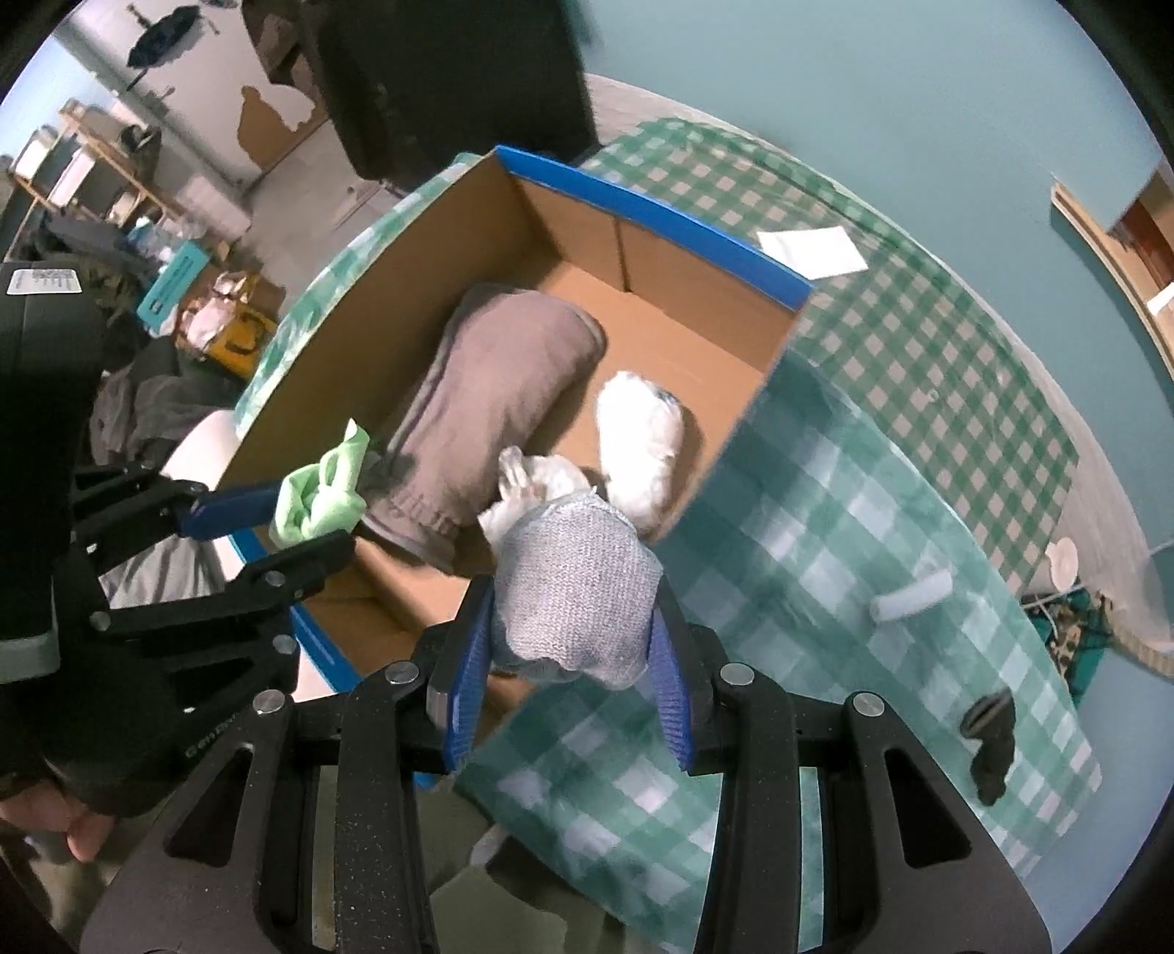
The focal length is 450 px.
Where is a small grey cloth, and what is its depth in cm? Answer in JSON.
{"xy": [577, 577], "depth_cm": 9.6}
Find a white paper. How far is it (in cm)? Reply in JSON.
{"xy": [817, 253], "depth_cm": 64.5}
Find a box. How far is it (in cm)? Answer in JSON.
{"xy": [695, 312], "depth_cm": 28.1}
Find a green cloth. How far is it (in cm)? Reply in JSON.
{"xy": [320, 501], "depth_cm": 15.9}
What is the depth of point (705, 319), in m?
0.28
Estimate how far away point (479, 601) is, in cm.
10.0
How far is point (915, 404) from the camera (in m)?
0.57
